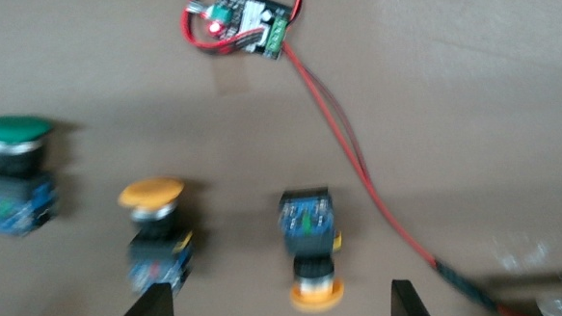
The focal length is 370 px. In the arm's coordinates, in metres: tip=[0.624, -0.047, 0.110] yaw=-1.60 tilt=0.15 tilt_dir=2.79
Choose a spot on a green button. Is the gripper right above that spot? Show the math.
Green button: pixel (21, 171)
Going straight down, the gripper lands at: (297, 214)
Gap right in the image: about -0.188 m
Gap up in the image: about 0.030 m
Image right, in the arm's axes = (cos(yaw), sin(yaw)) = (cos(-1.60), sin(-1.60)) = (-0.029, -1.000)
Image up, in the arm's axes = (-sin(yaw), cos(yaw)) = (1.000, -0.029)
Move = gap right * image right + gap up * image up = -0.188 * (-0.029, -1.000) + 0.030 * (1.000, -0.029) = (0.035, 0.187) m
Target = tip + move = (0.624, -0.047) + (0.035, 0.187) = (0.659, 0.140) m
Distance to move = sqrt(0.035^2 + 0.187^2) = 0.190 m
Lined up (within 0.02 m)? 0.190 >= 0.02, so no
